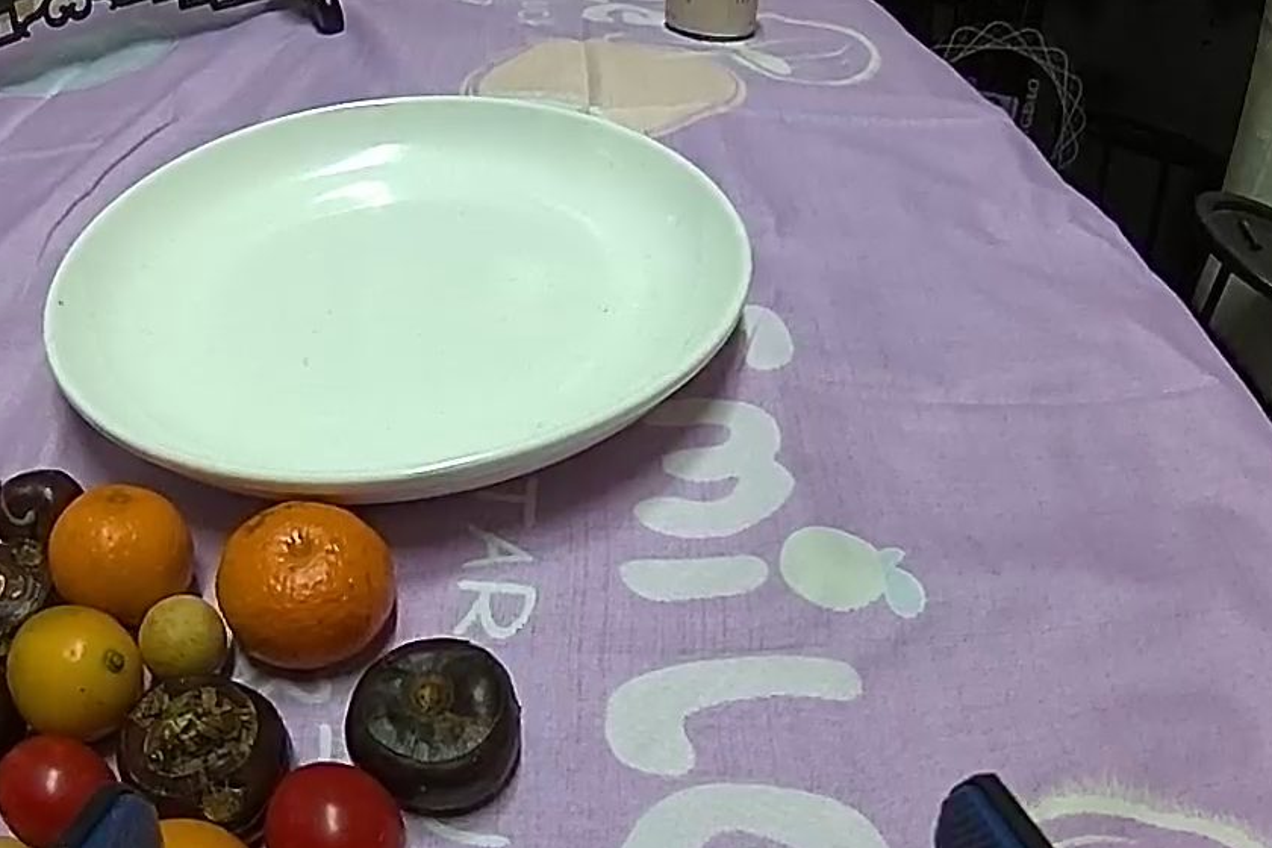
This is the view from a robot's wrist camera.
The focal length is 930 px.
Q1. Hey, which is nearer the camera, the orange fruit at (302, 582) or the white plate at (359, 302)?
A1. The orange fruit.

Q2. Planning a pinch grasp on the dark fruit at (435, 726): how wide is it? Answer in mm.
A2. 40 mm.

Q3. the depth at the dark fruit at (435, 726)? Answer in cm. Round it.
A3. 20 cm.

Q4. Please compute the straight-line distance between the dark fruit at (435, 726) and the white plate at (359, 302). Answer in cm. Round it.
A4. 19 cm.

